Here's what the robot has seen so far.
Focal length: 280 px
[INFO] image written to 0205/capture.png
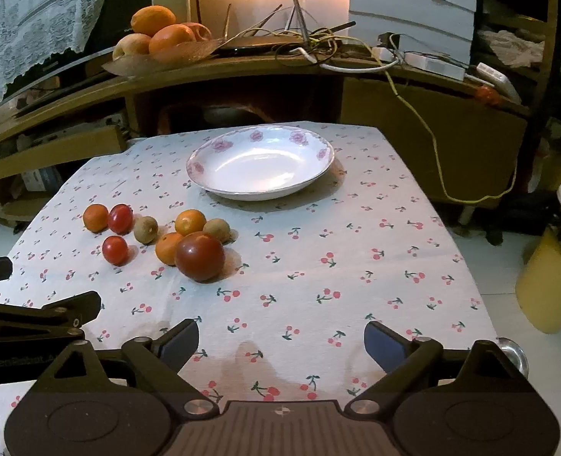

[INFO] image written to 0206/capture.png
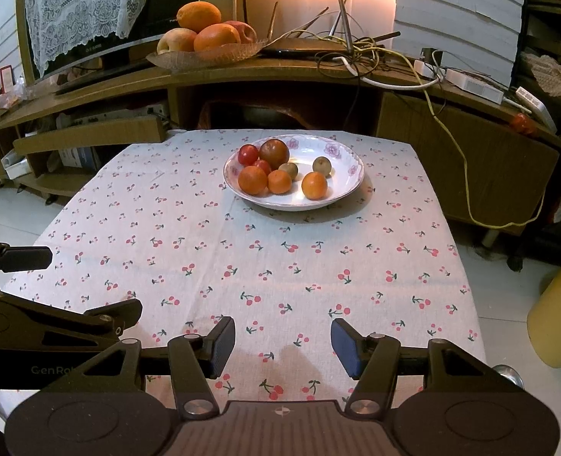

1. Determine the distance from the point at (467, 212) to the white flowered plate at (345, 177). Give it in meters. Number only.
0.37
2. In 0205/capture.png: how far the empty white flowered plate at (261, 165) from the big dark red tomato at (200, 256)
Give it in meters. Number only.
0.19
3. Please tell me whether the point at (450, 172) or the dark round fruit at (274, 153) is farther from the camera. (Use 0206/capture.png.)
point at (450, 172)
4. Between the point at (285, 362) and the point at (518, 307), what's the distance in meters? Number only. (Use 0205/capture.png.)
0.66
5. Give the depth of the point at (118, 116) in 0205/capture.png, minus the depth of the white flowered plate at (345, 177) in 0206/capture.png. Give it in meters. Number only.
0.11
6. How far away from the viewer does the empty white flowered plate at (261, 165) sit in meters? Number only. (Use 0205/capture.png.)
0.37
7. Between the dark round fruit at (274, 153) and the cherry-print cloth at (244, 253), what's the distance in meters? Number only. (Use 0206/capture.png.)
0.16
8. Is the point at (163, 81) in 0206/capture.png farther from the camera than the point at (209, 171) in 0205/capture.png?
Yes
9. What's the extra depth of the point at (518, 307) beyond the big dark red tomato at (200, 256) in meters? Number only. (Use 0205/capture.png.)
0.27
